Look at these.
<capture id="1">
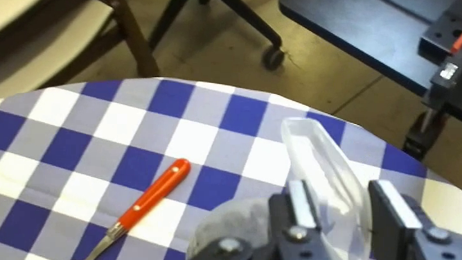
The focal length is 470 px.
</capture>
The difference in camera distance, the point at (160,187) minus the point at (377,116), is -92.0 cm.
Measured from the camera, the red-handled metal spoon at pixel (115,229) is 43.4 cm away.
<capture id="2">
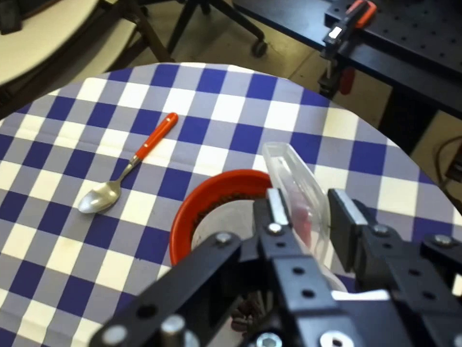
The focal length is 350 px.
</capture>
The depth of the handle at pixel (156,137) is 53.3 cm.
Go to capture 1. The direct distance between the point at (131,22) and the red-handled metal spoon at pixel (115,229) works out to 87.6 cm.
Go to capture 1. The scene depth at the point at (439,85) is 41.6 cm.
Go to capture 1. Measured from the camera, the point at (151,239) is 43.4 cm away.
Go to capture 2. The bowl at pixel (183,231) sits 42.5 cm from the camera.
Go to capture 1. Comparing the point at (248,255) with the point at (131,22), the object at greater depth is the point at (131,22).
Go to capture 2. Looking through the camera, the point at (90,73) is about 109.2 cm away.
